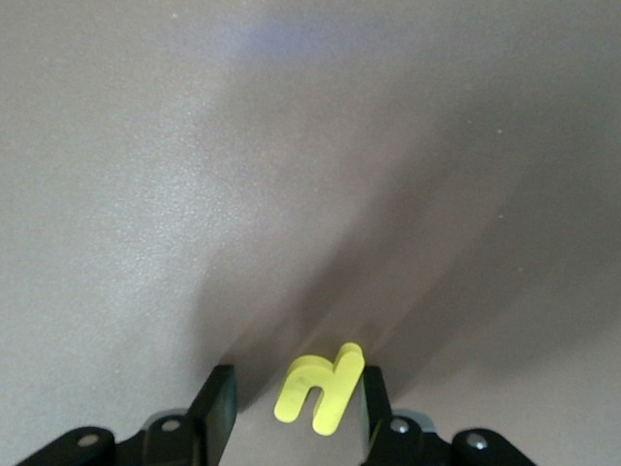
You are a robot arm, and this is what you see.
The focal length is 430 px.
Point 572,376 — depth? I'd say 152 millimeters.
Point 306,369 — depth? I'd say 147 millimeters.
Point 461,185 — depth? I'd say 141 millimeters.
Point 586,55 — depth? I'd say 131 millimeters.
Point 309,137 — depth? I'd say 140 millimeters.
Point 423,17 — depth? I'd say 131 millimeters.
